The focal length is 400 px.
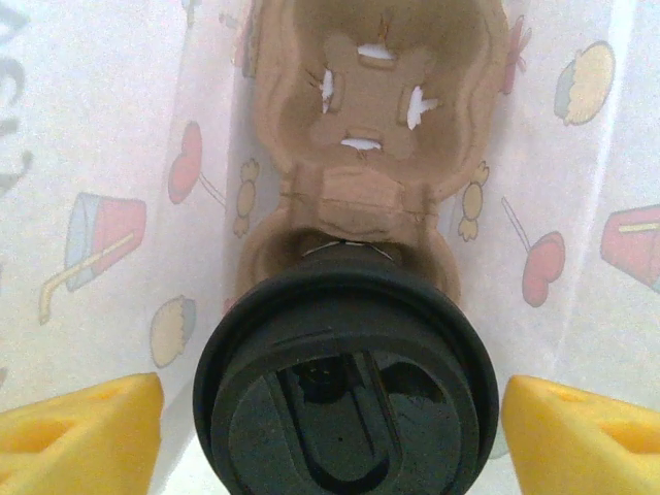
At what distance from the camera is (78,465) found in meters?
0.063

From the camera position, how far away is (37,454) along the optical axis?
61mm

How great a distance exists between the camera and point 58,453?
60 mm

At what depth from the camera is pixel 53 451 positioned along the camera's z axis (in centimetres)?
6.1

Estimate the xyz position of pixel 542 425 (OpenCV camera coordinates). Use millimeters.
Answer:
(40, 35, 77)

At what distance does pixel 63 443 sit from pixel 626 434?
0.095 m

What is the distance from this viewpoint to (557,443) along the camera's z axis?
7.3 cm

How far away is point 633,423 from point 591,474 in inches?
0.58

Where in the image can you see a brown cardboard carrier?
[376, 124]

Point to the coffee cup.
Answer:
[340, 392]

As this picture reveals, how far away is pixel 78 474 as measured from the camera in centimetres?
6.4

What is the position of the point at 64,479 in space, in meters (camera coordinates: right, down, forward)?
(-0.041, 0.035, 0.060)

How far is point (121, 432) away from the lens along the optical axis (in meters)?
0.075

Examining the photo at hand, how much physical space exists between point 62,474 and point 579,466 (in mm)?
82

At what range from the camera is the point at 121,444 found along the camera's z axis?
7.5 cm
